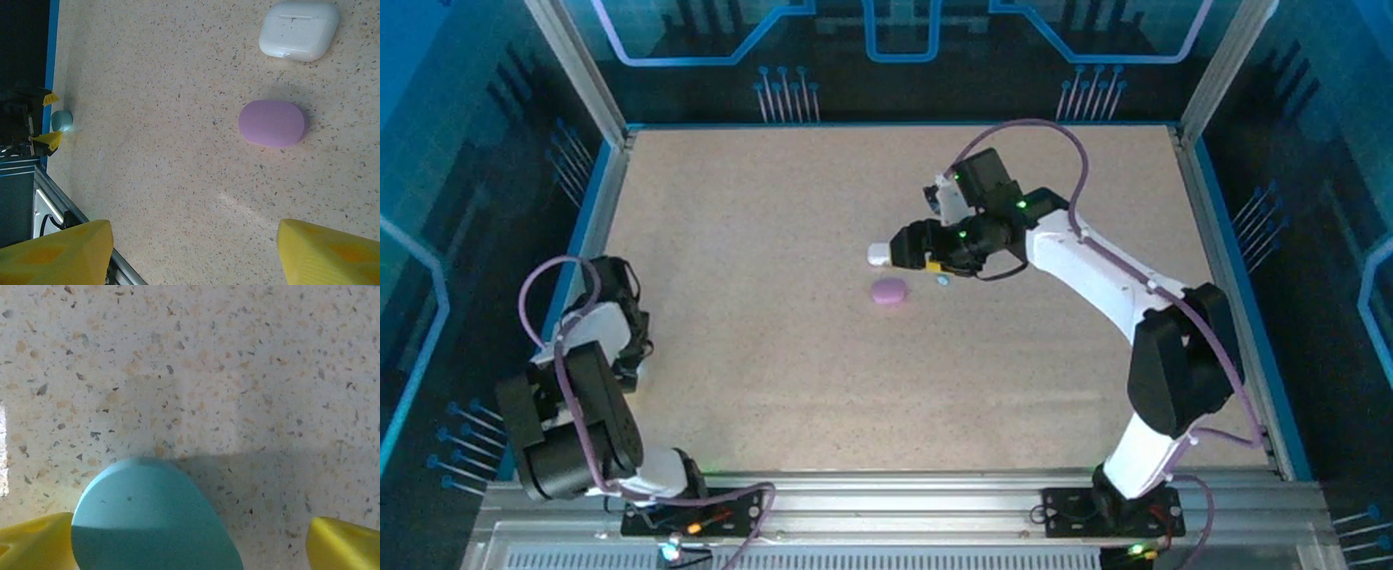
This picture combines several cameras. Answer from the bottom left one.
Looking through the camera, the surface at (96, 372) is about 10.2 cm away.
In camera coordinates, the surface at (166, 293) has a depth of 10.4 cm.
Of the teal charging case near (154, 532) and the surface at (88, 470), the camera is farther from the surface at (88, 470).
